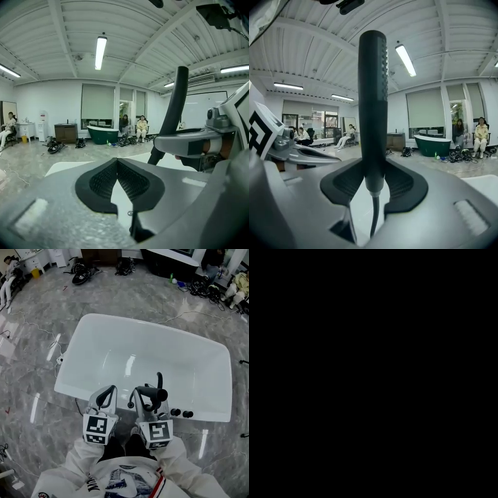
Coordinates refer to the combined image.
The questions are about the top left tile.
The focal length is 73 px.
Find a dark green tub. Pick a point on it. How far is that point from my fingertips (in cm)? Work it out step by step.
Where the fingertips would meet: at (120, 156), depth ≈ 11.0 cm
Dark green tub: at (102, 134), depth ≈ 250.3 cm
Ahead = object depth − fingertip depth = 250.3 − 11.0 = 239.3 cm
Right of the fingertips ≈ -46.3 cm
Down from the fingertips ≈ 33.3 cm
Distance = √(ahead² + right² + down²) = √(239.3² + (-46.3)² + 33.3²) = 246.0 cm
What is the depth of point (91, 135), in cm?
253.1
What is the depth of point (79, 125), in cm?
290.6
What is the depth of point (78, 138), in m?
2.751
